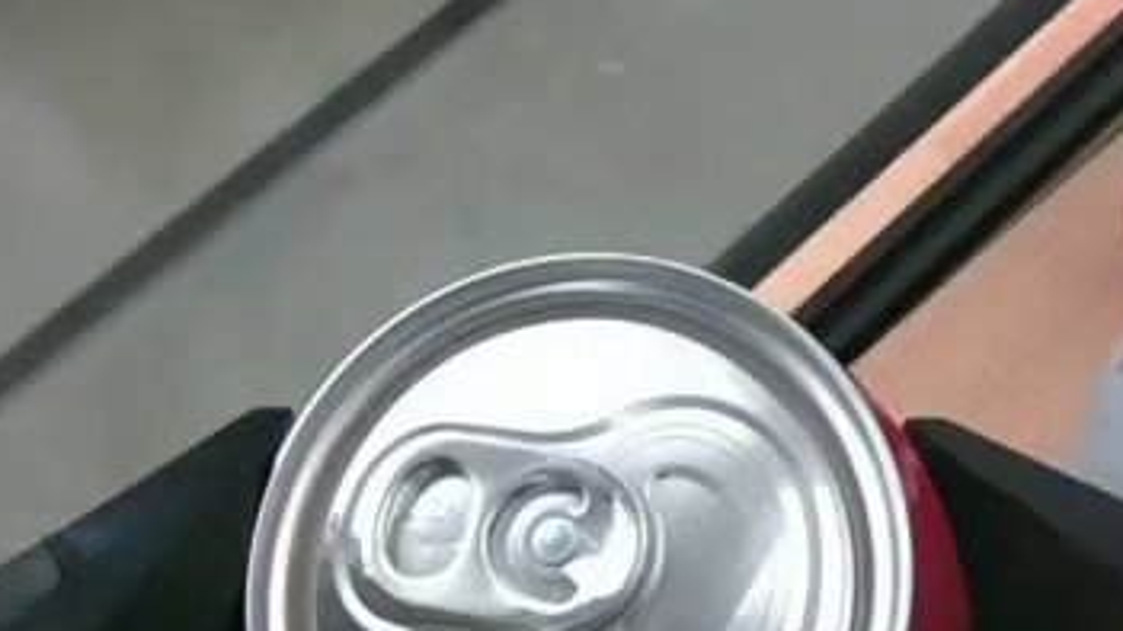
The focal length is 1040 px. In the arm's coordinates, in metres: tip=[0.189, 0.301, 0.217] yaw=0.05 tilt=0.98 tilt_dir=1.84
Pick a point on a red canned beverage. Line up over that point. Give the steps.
Red canned beverage: at (574, 542)
Going straight down, the gripper lands at: (600, 459)
Offset right in the picture ≈ 0.003 m
Offset up in the picture ≈ -0.017 m
Picture right, in the arm's axes = (cos(yaw), sin(yaw)) = (cos(0.05), sin(0.05)) = (0.999, 0.050)
Picture up, in the arm's axes = (-sin(yaw), cos(yaw)) = (-0.050, 0.999)
Move = offset right × picture right + offset up × picture up = 0.003 × (0.999, 0.050) + (-0.017) × (-0.050, 0.999) = (0.004, -0.017) m
Target = tip + move = (0.189, 0.301) + (0.004, -0.017) = (0.193, 0.284) m
Distance to move = √(0.004² + (-0.017)²) = 0.017 m
Lined up before moving (within 0.02 m)? 0.017 < 0.02, so yes
